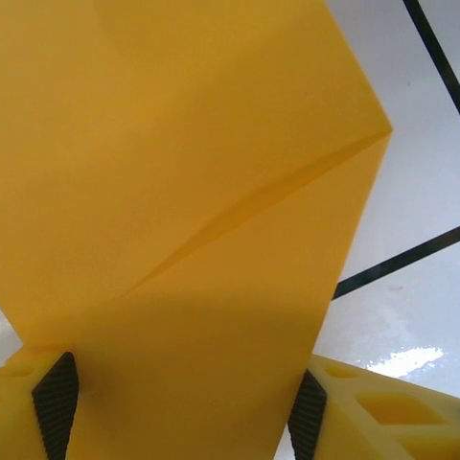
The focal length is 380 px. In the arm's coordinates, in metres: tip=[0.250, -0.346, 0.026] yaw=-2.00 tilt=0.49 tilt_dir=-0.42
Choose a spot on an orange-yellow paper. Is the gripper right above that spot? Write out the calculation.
Orange-yellow paper: at (181, 287)
Where the gripper would land: (180, 370)
Gap right in the image ≈ 0.001 m
Gap up in the image ≈ 0.022 m
Image right, in the arm's axes = (cos(yaw), sin(yaw)) = (cos(-2.00), sin(-2.00)) = (-0.416, -0.909)
Image up, in the arm's axes = (-sin(yaw), cos(yaw)) = (0.909, -0.416)
Move = gap right × image right + gap up × image up = 0.001 × (-0.416, -0.909) + 0.022 × (0.909, -0.416) = (0.020, -0.010) m
Target = tip + move = (0.250, -0.346) + (0.020, -0.010) = (0.270, -0.356) m
Distance to move = √(0.020² + (-0.010)²) = 0.022 m
Lined up (within 0.02 m)? 0.022 ≥ 0.02, so no
